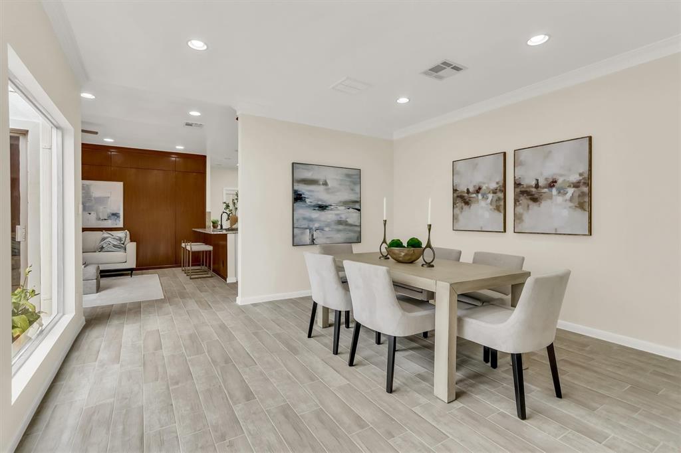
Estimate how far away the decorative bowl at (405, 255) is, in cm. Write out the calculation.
Opposite edges: (387, 253), (422, 253)
Actual size ≈ 29.7 cm
Size in the image = 422 − 387 = 35 px
Focal length ≈ 340 px
Depth = focal length × actual size ÷ size in the image = 340 × 29.7 ÷ 35 = 288.5 cm
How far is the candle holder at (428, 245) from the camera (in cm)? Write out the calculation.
Opposite edges: (429, 223), (428, 267)
Actual size ≈ 37.0 cm
Size in the image = √((429 − 428)² + (267 − 223)²) = 44 px
Depth = focal length × actual size ÷ size in the image = 340 × 37.0 ÷ 44 = 285.9 cm
